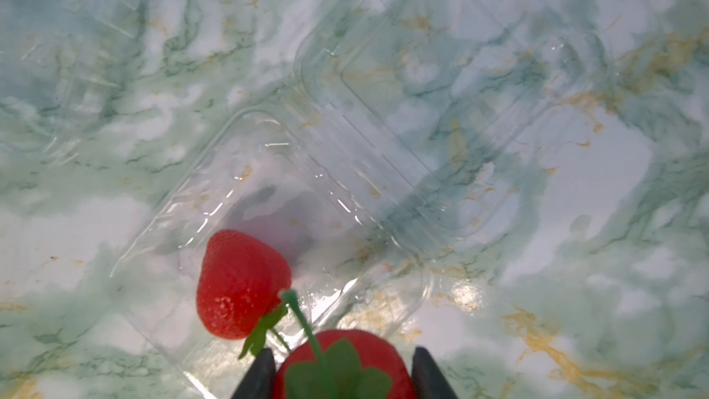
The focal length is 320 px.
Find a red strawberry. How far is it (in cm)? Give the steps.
Location: (245, 274)
Edges: (201, 269), (276, 307)
Apparent size = √((276 − 201)² + (307 − 269)²) = 84 px
True size ≈ 3.3 cm
Distance = focal length × true size / apparent size = 320 × 3.3 / 84 = 12.6 cm
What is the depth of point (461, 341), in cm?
15.7
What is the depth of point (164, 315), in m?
0.161
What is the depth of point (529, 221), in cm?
15.2
